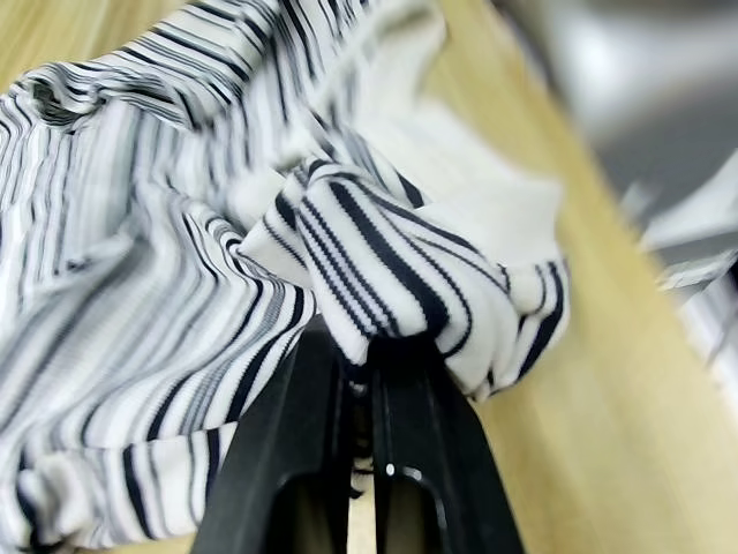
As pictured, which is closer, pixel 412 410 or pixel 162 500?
pixel 412 410

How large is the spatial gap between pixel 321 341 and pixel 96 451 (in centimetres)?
9.0

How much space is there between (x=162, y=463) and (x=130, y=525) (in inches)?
0.87

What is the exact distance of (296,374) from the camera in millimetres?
63

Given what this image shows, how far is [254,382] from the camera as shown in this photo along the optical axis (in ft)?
0.349

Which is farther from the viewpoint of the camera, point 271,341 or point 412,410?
point 271,341

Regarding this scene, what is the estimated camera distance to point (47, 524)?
10.2cm

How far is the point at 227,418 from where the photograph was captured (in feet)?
0.343

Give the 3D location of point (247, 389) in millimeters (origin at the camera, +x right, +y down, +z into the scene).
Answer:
(-38, 28, 106)

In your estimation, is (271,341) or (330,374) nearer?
(330,374)

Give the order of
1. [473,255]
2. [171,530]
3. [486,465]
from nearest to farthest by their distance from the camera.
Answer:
[486,465], [473,255], [171,530]

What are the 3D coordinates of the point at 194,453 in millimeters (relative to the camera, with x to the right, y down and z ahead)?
(-52, 46, 103)

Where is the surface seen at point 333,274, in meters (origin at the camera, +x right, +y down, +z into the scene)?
(-0.008, -0.005, 0.071)

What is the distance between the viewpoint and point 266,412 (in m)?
0.060

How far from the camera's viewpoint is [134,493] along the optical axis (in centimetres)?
10.1

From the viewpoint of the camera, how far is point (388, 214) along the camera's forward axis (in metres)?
0.080

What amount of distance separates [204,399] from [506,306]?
91 mm

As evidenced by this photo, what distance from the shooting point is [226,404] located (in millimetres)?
106

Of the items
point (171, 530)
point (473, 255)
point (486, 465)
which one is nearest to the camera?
point (486, 465)

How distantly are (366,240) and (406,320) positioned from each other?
2.0cm

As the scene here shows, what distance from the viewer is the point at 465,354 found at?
70 millimetres

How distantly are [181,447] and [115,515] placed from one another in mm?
28
